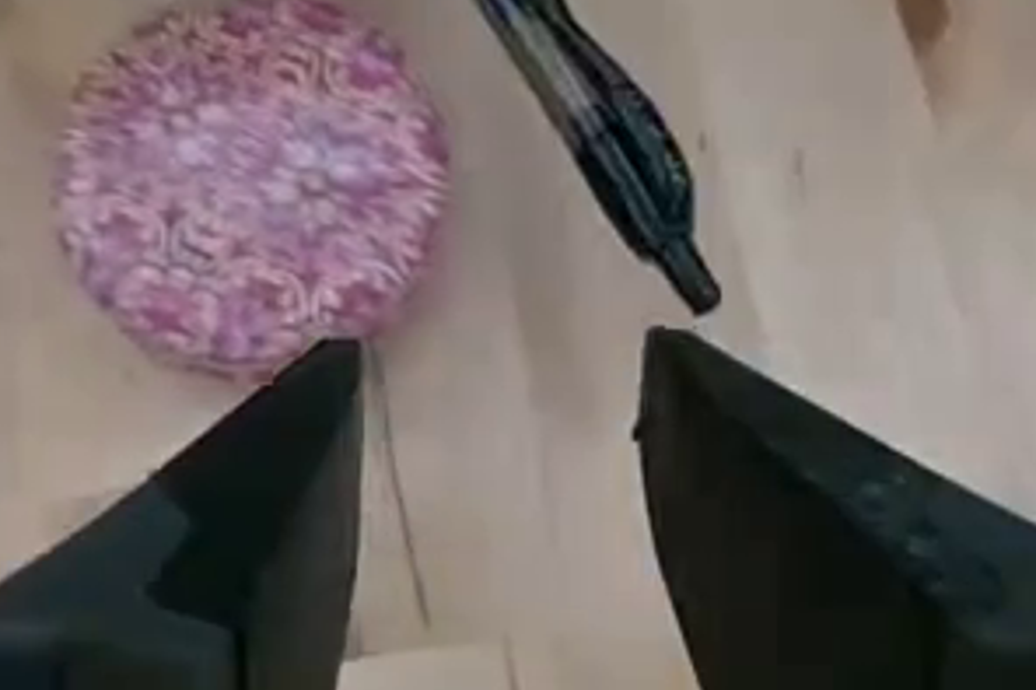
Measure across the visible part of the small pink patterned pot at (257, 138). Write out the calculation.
Physical size: about 6.0 cm
Edge pixels: (67, 253), (436, 110)
Apparent size = sqrt((436 - 67)^2 + (253 - 110)^2) = 396 px
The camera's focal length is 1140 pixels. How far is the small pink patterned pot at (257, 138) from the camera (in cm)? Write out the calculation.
Distance from the camera = focal length * physical size / apparent size = 1140 * 6.0 / 396 = 17.3 cm
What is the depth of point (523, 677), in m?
0.184
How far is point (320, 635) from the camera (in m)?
0.081
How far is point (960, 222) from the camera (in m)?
0.213
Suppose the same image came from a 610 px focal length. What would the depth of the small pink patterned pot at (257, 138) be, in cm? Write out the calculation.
Distance from the camera = focal length * physical size / apparent size = 610 * 6.0 / 396 = 9.2 cm
